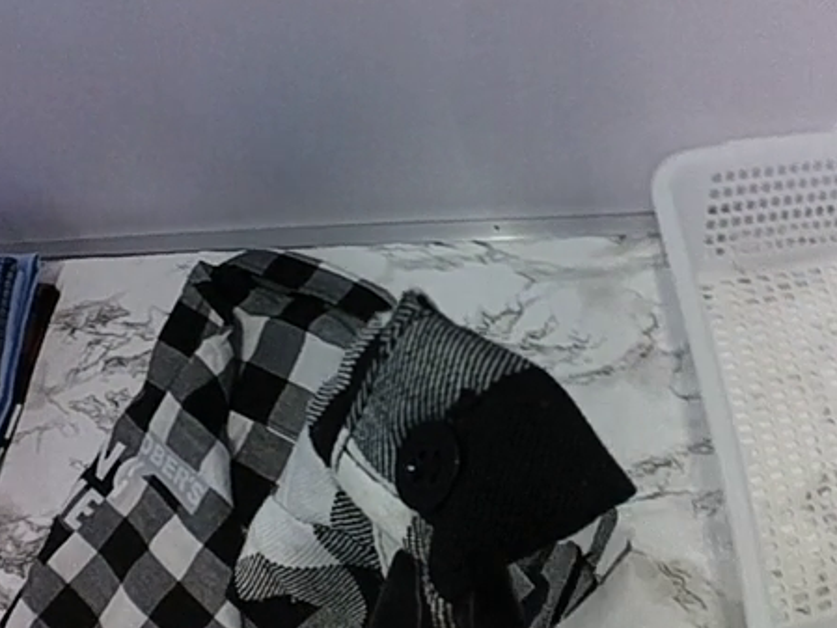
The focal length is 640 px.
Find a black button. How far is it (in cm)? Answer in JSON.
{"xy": [427, 459], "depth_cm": 8.3}
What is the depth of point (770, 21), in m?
0.355
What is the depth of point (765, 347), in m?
0.420
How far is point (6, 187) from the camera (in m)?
0.569
